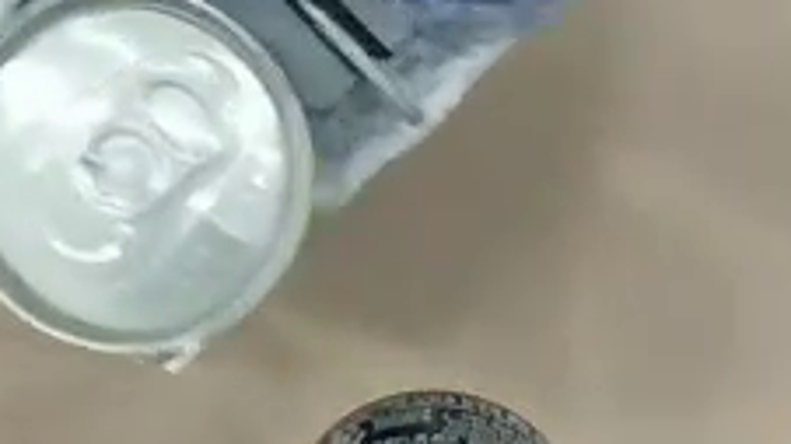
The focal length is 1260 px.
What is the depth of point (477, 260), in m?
0.302
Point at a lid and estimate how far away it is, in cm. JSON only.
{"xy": [124, 141], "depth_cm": 17.2}
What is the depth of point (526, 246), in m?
0.302
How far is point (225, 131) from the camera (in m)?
0.172
